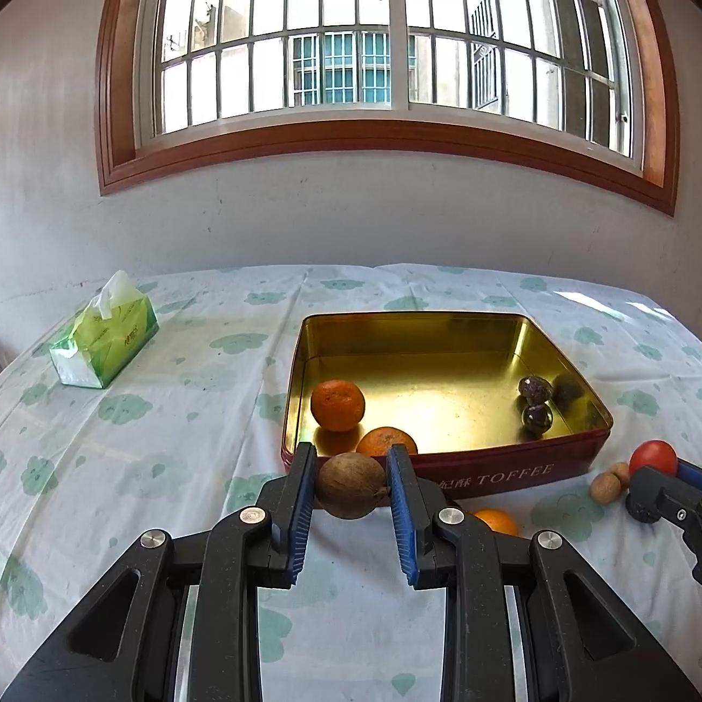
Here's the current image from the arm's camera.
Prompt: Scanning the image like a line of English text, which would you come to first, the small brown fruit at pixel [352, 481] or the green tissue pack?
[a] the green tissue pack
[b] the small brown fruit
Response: a

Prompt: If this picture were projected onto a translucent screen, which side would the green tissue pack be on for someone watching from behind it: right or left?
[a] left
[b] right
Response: b

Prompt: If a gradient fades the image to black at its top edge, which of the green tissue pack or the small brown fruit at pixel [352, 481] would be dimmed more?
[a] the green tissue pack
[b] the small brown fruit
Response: a

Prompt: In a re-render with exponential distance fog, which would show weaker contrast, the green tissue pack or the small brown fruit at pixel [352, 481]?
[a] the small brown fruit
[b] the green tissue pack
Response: b

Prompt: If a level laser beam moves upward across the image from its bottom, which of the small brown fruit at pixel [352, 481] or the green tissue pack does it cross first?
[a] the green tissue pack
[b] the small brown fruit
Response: b

